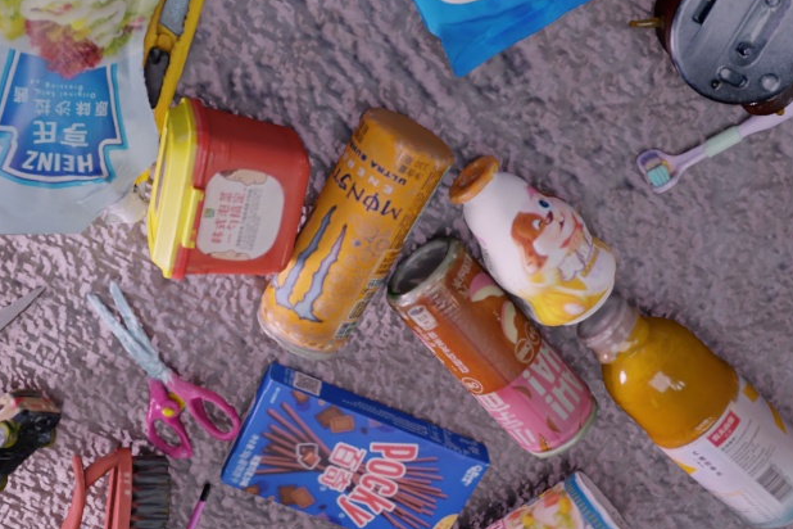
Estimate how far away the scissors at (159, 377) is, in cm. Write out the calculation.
Edges: (88, 294), (228, 441)
Real span across the line of sight ≈ 12.7 cm
Span in the image = √((228 − 88)² + (441 − 294)²) = 203 px
Focal length ≈ 1180 px
Distance = focal length × real span / span in the image = 1180 × 12.7 / 203 = 73.8 cm
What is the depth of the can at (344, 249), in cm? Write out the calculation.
Edges: (417, 122), (285, 349)
Real span across the line of sight ≈ 15.3 cm
Span in the image = √((417 − 285)² + (349 − 122)²) = 263 px
Distance = focal length × real span / span in the image = 1180 × 15.3 / 263 = 68.6 cm
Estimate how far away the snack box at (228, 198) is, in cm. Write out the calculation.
Edges: (194, 98), (194, 275)
Real span across the line of sight ≈ 10.0 cm
Span in the image = 275 − 98 = 177 px
Distance = focal length × real span / span in the image = 1180 × 10.0 / 177 = 66.7 cm
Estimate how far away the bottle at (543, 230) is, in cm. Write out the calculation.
Edges: (465, 166), (595, 311)
Real span across the line of sight ≈ 11.4 cm
Span in the image = √((595 − 465)² + (311 − 166)²) = 195 px
Distance = focal length × real span / span in the image = 1180 × 11.4 / 195 = 69.0 cm
